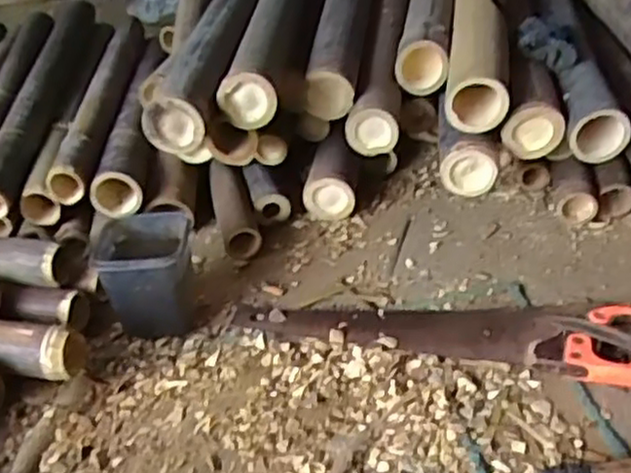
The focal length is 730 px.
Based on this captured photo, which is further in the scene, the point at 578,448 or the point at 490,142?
the point at 490,142

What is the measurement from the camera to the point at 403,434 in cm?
75.1

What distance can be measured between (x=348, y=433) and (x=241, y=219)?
39.8cm

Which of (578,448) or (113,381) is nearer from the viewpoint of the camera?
(578,448)

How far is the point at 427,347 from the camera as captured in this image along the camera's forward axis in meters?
0.841

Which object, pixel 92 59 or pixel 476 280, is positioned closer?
pixel 476 280

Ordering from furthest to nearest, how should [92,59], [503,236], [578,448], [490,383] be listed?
1. [92,59]
2. [503,236]
3. [490,383]
4. [578,448]

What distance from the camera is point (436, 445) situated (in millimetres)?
738

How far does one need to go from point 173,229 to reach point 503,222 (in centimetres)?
46.0

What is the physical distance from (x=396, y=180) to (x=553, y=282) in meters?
0.299

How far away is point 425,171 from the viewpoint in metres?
1.140

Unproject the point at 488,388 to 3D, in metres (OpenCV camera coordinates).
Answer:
(0.190, 0.170, 0.794)

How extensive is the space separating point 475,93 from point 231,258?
14.90 inches

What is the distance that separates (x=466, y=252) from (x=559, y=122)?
0.653 feet

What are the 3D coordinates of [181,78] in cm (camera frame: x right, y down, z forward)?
(-17.2, -19.8, 95.1)

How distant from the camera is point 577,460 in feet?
2.336

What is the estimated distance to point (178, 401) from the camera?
80.3cm

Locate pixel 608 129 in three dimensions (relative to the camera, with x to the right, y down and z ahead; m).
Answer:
(0.350, -0.124, 0.906)

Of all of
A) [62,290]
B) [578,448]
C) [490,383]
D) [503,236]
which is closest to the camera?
[578,448]

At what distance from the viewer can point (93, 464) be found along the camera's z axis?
2.448ft

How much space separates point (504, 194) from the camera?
107.7cm

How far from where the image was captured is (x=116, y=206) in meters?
1.023

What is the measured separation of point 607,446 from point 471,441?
0.132m
